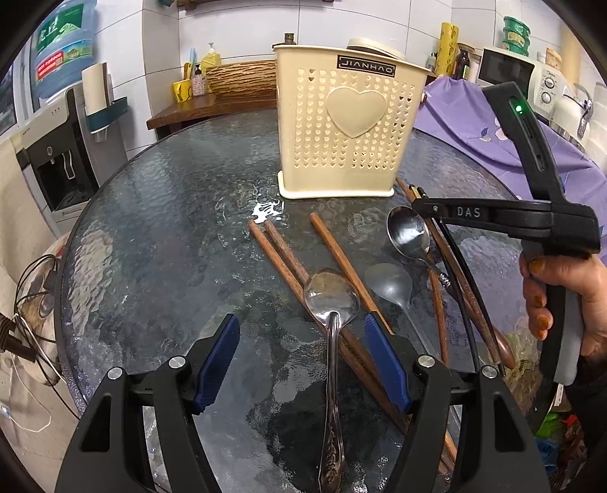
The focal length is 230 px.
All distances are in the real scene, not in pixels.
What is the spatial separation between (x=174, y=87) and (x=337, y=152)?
1.035 metres

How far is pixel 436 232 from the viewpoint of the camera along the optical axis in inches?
7.82

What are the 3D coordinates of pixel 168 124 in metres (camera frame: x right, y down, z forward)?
(-0.479, -0.465, 0.629)

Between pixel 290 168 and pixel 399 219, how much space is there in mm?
114

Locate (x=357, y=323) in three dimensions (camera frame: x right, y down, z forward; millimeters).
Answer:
(37, 46, 150)

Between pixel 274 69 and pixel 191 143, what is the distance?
48.0 cm

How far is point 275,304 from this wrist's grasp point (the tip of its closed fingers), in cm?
3.5

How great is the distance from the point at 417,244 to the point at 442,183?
202 millimetres

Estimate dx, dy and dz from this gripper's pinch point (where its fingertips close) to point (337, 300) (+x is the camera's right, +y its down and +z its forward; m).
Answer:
(0.023, -0.004, 0.022)

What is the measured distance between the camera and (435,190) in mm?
284

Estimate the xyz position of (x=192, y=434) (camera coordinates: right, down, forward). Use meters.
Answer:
(-0.030, 0.048, 0.044)

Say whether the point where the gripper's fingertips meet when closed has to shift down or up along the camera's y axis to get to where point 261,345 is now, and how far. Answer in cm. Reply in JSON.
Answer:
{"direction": "down", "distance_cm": 2.2}

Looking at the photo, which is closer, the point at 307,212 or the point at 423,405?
the point at 423,405

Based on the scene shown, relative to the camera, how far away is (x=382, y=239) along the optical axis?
0.684ft

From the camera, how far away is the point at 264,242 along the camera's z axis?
190 millimetres

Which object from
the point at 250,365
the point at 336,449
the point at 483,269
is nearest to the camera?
the point at 336,449

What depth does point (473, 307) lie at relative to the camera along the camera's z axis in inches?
5.93

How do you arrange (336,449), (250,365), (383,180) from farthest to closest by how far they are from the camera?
(383,180) > (250,365) > (336,449)

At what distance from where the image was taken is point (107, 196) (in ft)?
0.845

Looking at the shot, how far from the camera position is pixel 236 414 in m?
0.107

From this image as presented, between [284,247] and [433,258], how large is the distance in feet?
0.442

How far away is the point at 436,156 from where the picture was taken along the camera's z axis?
1.257 feet

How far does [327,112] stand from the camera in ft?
0.576

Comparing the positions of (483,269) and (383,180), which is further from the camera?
(383,180)

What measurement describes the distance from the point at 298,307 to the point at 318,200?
130 mm

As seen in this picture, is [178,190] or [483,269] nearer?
[483,269]

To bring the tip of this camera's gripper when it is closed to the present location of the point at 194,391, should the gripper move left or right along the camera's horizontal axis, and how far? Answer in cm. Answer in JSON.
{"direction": "left", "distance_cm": 3.4}
